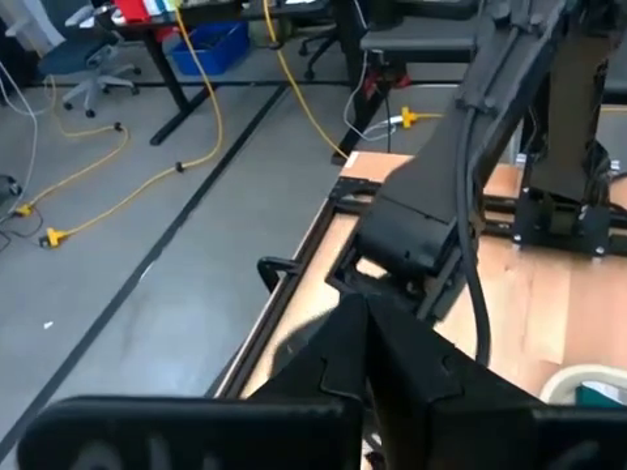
quick q: the point at (302, 422) under 0.02 m from the cam? True or false? -> false
quick q: the point at (119, 214) under 1 m from the cam? True or false? -> false
quick q: the point at (302, 302) under 0.9 m from the cam? True or false? -> true
